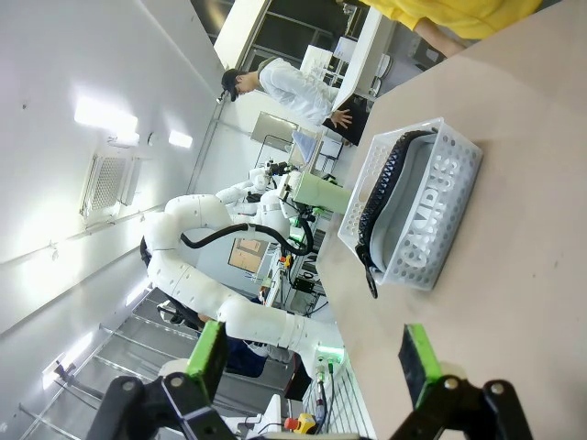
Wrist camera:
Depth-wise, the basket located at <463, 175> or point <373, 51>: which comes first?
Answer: the basket located at <463, 175>
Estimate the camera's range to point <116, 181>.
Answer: Somewhere near 2.77 m.
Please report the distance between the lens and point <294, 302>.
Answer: The camera is 2.62 m from point <294, 302>.
